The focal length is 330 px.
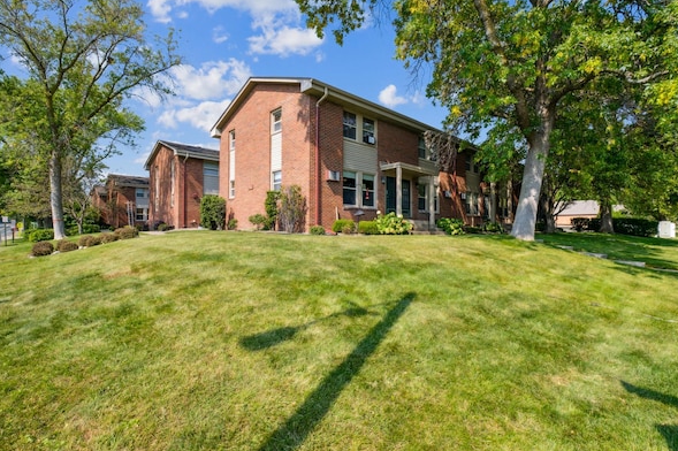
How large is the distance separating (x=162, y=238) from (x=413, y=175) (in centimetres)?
1231

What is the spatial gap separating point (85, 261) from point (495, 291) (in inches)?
348

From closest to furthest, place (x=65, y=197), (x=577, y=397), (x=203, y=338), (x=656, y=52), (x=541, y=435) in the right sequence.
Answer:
(x=541, y=435)
(x=577, y=397)
(x=203, y=338)
(x=656, y=52)
(x=65, y=197)

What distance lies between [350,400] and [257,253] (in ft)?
15.9

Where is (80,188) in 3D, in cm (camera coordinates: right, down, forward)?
(-1977, -290, 2594)

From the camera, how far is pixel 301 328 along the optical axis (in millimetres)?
4022

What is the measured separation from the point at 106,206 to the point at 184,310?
115 ft

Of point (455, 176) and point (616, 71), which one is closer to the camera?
point (616, 71)

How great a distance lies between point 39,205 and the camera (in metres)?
25.9

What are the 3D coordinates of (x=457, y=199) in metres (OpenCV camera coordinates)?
(7.77, -1.71, 21.24)

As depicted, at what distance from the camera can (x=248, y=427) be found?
8.33 feet

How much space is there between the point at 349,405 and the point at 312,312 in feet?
5.76

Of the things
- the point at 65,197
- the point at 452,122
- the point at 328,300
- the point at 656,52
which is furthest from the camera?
the point at 65,197

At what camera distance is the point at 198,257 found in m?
6.91

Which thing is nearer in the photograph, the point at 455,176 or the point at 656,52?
the point at 656,52

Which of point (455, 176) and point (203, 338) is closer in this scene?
point (203, 338)

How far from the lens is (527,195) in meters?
11.2

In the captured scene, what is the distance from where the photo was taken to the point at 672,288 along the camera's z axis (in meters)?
6.88

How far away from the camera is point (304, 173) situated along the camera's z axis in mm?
13793

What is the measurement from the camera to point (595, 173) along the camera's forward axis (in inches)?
476

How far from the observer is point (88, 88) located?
1963 cm

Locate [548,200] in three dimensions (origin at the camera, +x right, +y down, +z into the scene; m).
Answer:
(15.39, -1.84, 23.63)

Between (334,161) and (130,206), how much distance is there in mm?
26544
